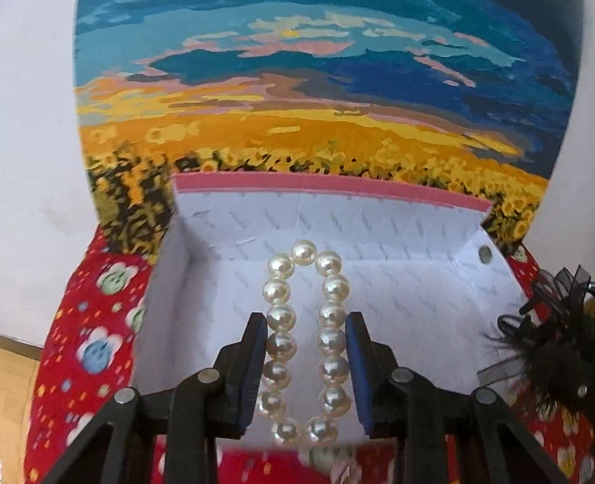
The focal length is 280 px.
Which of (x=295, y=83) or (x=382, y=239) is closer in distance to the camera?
(x=295, y=83)

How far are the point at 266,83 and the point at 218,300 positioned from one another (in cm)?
16.6

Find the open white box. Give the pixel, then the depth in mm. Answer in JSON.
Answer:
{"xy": [197, 254], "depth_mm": 240}

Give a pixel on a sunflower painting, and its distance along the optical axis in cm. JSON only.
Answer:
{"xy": [308, 74], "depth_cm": 17.1}

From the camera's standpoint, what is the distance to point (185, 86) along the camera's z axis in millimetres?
165

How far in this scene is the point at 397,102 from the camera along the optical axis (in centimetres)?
18.6

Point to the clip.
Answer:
(552,341)

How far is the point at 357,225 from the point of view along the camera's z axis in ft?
0.769

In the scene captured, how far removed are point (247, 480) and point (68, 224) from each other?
342 mm

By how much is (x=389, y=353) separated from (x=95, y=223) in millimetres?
337

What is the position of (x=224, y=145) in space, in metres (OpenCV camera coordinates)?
(-0.054, -0.072, 0.196)

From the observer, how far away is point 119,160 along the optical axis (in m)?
0.188

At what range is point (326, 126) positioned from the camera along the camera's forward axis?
0.642 feet

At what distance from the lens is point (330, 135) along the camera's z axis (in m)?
0.200

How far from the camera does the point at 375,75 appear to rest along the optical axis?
6.85 inches

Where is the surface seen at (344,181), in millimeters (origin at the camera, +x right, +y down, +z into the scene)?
(34, -44, 199)

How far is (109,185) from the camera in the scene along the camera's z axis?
199 mm

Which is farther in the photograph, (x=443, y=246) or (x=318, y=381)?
(x=443, y=246)

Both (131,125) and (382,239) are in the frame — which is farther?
(382,239)

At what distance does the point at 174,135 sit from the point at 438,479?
230 millimetres
